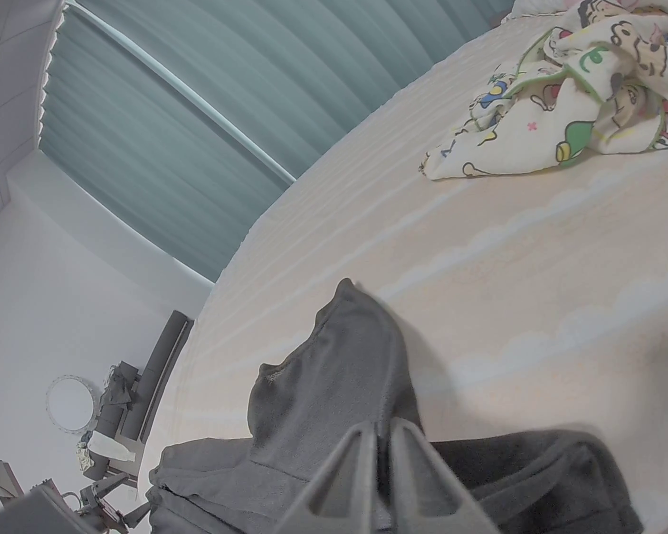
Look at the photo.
Operator: Between point (442, 331) and point (451, 104), what's closest to the camera?
Robot: Point (442, 331)
Operator: Estimate how far from the lens point (431, 252) is. In cm, please. No need to be exact. Write numbers in words.
Robot: Seventeen centimetres
Operator: Range to point (405, 110) (cm)? No need to be exact. Write numbers in words.
Robot: Fifty-five centimetres
Operator: How far away does point (510, 432) sit from the point where this was shot (cm)? No need to be exact. Write numbers in words.
Robot: Seven centimetres
Operator: What depth does the camera see point (538, 242) at (cm)? No need to be exact. Write numbers in words.
Robot: Eleven centimetres
Operator: Can you tell how far point (311, 176) is from the camera (cm)? No need to be exact. Write numbers in words.
Robot: Ninety-three centimetres
Operator: Let me check the distance from point (538, 242) to point (405, 110). In cm, please. No need to be exact. Write numbers in words.
Robot: Fifty-eight centimetres
Operator: How far would I have to move to get from point (431, 252) to point (451, 104) in a straight line (cm)? No need to be exact. Write numbers in words.
Robot: Thirty-four centimetres
